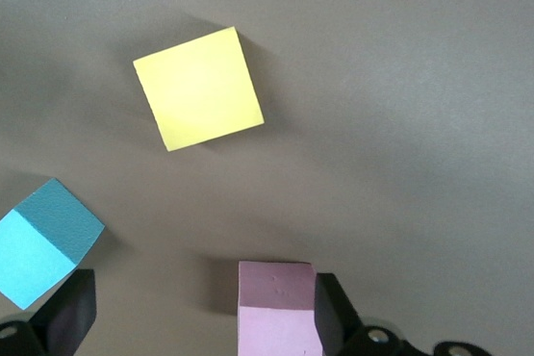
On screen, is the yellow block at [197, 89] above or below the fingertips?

In the 2D image, the yellow block at [197, 89] is above the fingertips.

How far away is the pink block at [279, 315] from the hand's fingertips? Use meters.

That's about 0.128m.

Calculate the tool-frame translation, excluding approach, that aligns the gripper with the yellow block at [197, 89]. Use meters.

Move the gripper 0.009m to the left and 0.093m up.

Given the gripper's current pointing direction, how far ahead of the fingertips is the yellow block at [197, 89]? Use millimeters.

Roughly 68mm.

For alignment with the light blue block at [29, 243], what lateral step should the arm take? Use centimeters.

It's 13.0cm to the left.

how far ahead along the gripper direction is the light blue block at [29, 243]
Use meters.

The light blue block at [29, 243]: 0.095m.

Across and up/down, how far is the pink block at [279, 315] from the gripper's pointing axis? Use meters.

In the gripper frame, pointing the fingers straight at the pink block at [279, 315] calls for a shift of 0.047m to the right and 0.066m down.

